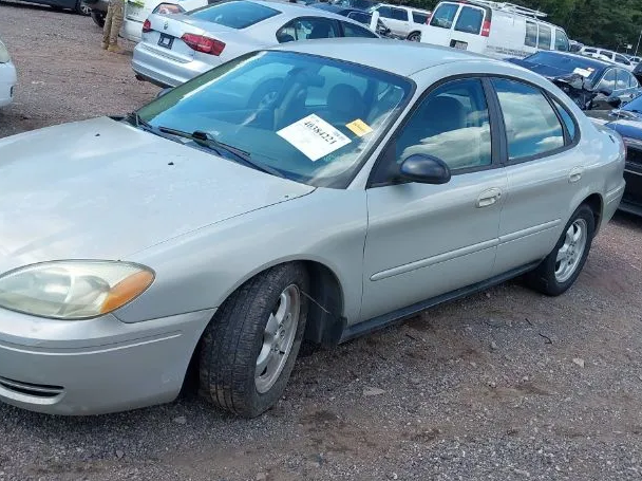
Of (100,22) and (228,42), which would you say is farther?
(100,22)

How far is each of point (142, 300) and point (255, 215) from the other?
0.64m

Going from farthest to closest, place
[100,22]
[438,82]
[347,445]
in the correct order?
[100,22], [438,82], [347,445]

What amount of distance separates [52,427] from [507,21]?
18551 millimetres

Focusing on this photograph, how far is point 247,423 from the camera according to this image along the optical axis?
137 inches

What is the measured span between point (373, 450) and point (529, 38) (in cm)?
1889

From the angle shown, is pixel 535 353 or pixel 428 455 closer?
pixel 428 455

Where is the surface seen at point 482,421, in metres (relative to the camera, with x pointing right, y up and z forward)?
(0.78, -0.87, 3.95)

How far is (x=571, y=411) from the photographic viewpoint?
13.9 ft

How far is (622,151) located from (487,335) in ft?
7.21

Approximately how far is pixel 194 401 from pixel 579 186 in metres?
3.16

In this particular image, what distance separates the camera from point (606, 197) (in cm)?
598

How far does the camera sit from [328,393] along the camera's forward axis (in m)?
3.91

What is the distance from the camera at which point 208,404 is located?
3547mm

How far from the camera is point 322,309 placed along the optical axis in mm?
3726

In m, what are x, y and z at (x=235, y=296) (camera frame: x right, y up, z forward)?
(-0.34, -0.23, 3.25)

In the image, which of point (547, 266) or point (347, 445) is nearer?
point (347, 445)

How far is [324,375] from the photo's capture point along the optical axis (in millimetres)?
4078

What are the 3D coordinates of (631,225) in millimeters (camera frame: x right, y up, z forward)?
(3346, 159, 8879)

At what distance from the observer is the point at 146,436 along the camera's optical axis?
3271mm

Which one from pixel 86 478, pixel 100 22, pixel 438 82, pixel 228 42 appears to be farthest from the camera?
pixel 100 22

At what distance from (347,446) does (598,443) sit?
4.28ft

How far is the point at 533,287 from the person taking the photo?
5.82m
